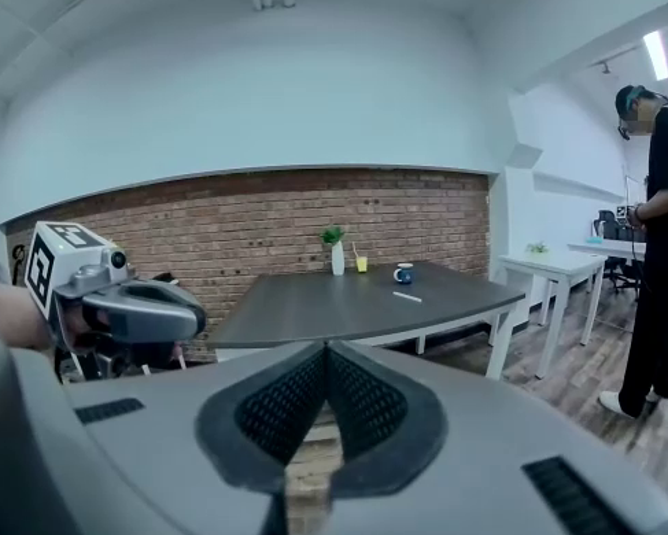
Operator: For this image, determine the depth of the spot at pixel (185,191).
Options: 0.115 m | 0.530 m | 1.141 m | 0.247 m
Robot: 1.141 m
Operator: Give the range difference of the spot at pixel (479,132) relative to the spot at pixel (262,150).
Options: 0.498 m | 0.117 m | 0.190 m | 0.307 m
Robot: 0.190 m
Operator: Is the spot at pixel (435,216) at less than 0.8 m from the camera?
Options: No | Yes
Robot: No
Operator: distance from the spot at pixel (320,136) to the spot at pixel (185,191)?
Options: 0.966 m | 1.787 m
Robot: 0.966 m
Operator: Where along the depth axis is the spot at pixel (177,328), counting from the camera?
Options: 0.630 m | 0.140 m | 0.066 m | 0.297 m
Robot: 0.140 m
